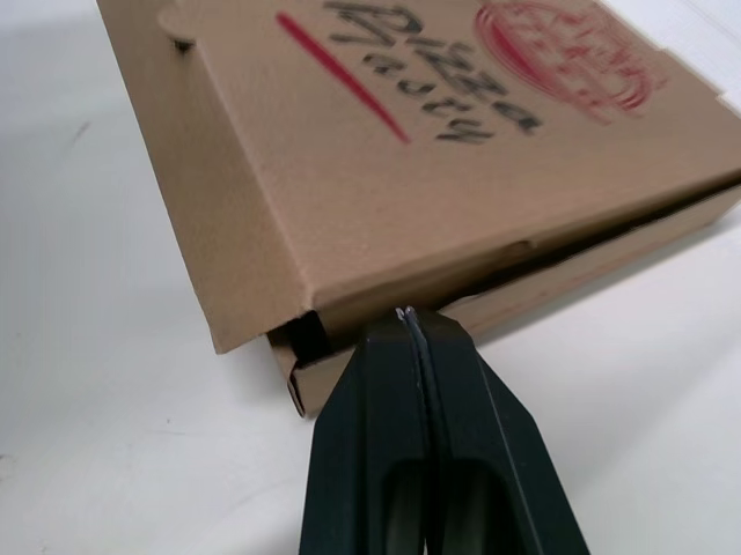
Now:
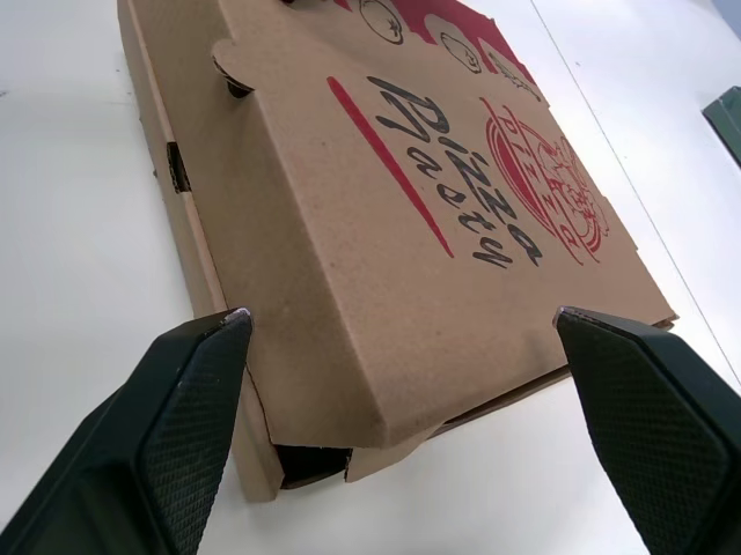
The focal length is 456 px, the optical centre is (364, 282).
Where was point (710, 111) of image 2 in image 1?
out of view
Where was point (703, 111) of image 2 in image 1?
out of view
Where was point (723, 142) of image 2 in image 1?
out of view
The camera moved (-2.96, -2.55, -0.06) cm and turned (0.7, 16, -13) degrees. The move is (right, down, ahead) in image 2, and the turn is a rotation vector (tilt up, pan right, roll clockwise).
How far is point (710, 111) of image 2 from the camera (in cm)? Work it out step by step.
In image 1: out of view, so can't triangulate
Depth: about 44.3 cm
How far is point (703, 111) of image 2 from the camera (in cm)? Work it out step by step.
In image 1: out of view, so can't triangulate
Depth: about 45.2 cm
